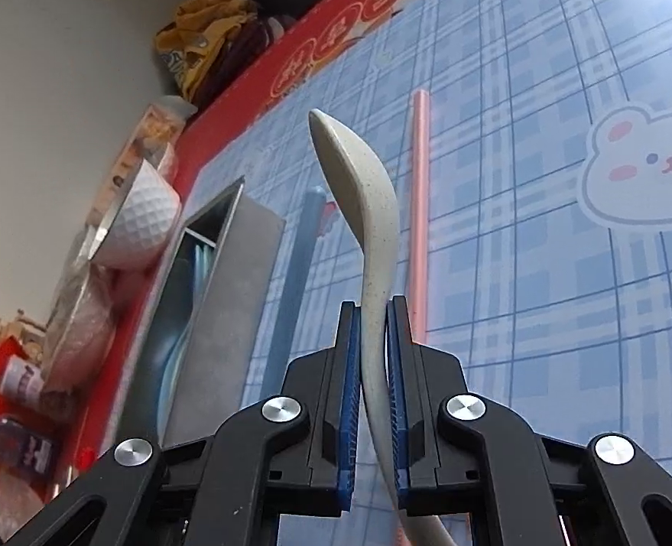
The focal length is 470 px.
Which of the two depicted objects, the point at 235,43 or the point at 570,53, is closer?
the point at 570,53

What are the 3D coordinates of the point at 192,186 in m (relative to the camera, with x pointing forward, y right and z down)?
(0.569, -0.182, -0.105)

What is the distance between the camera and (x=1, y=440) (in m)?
0.54

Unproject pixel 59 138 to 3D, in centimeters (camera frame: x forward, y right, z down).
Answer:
(84.1, -58.8, -25.9)

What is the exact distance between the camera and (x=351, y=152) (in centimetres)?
12.8

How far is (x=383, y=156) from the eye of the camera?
9.79 inches

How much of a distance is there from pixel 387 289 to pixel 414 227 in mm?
81

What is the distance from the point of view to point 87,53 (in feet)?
2.96

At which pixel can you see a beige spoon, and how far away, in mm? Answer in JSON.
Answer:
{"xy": [365, 217], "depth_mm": 123}

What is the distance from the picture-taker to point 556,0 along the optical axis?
18.7 cm

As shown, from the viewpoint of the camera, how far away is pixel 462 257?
17.2 cm

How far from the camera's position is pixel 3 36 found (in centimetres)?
75.8

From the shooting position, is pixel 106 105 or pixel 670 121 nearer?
pixel 670 121

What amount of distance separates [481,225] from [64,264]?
863mm

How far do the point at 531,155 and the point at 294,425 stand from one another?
0.14m

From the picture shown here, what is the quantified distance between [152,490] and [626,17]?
219 millimetres

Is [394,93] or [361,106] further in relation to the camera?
[361,106]

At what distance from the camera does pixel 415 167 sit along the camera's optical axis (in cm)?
21.4
